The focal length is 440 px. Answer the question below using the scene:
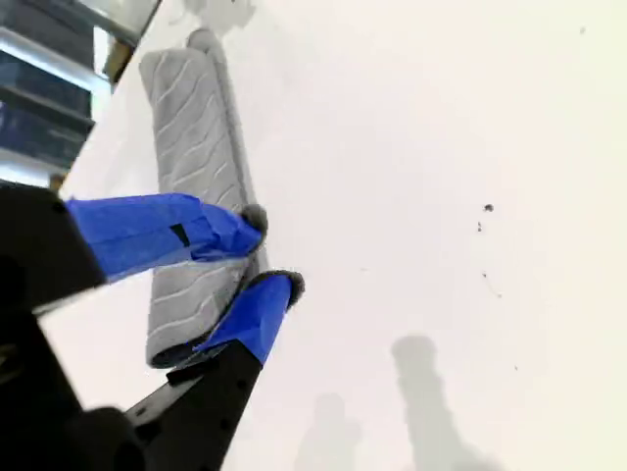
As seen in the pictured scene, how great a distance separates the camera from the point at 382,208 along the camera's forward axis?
0.650 ft

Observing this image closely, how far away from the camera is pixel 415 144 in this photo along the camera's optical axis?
196 millimetres

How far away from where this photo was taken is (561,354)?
0.480 ft

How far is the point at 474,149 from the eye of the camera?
179mm

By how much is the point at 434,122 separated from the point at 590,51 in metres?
0.060

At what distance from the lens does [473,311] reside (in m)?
0.165

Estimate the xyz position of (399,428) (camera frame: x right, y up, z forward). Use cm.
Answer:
(3.2, -7.6, 17.6)

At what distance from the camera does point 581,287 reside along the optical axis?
147 mm

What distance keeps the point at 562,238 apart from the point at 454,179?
0.047 metres

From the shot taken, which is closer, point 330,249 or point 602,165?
point 602,165

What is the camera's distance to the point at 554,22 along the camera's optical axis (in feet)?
0.557

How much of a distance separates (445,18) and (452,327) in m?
0.136

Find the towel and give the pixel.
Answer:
(185, 108)

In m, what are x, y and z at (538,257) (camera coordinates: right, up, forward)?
(0.078, -0.008, 0.157)

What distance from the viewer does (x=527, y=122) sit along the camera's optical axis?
16.9 centimetres

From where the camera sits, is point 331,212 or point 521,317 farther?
point 331,212

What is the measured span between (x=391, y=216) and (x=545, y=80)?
0.255 feet
